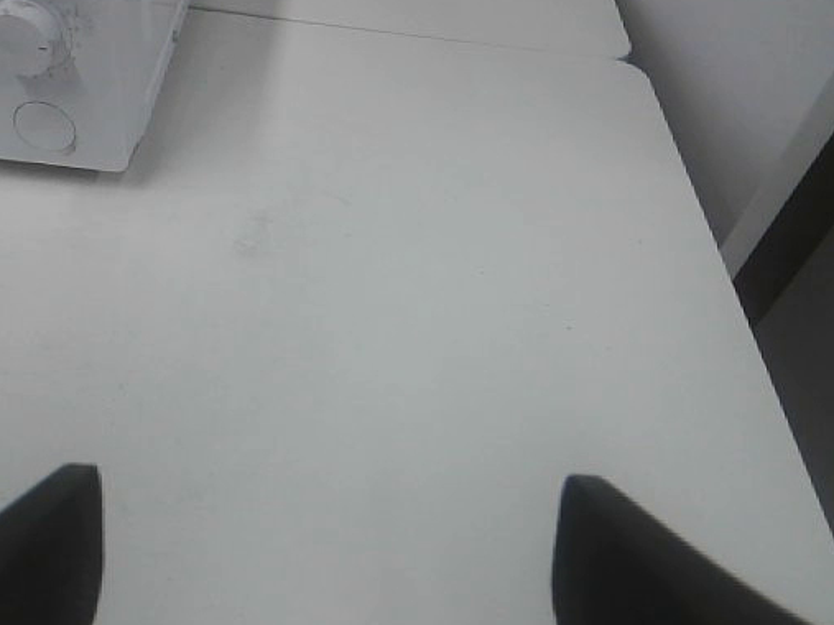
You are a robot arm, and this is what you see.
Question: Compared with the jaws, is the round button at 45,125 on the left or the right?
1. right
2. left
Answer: 2.

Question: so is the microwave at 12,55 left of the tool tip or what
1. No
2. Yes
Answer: 2.

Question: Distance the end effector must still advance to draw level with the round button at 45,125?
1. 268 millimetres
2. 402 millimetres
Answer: 2.

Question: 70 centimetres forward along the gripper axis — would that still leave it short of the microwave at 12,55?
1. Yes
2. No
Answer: 2.

